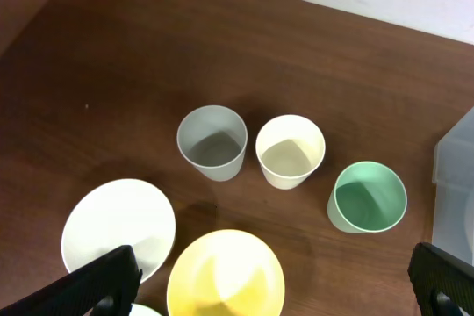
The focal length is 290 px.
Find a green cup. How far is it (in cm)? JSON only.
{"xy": [367, 205], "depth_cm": 37.2}
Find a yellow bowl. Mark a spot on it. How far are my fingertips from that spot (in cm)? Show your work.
Where the fingertips would meet: at (274, 259), depth ≈ 9.5 cm
Yellow bowl: at (226, 277), depth ≈ 33.4 cm
Forward = object depth - fingertip depth = 33.4 - 9.5 = 23.9 cm
Right of the fingertips ≈ -5.9 cm
Down from the fingertips ≈ 10.6 cm
Straight-line distance = √(forward² + right² + down²) = √(23.9² + (-5.9)² + 10.6²) = 26.8 cm
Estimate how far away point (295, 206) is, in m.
0.376
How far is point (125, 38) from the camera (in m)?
0.468
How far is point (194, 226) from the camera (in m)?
0.360
